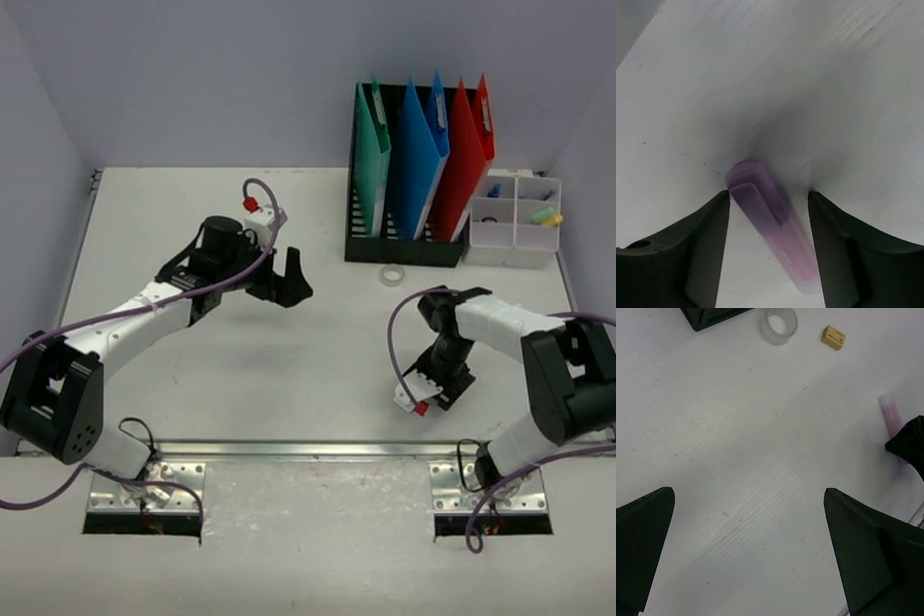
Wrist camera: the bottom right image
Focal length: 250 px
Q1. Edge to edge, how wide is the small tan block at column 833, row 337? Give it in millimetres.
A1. My estimate is 35 mm.

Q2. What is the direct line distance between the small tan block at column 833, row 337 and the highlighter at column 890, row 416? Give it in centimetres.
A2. Around 15.6 cm, point to point.

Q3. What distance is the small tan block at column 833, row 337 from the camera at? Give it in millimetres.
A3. The depth is 363 mm.

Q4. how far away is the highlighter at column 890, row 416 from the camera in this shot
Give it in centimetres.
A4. Its depth is about 40.4 cm.

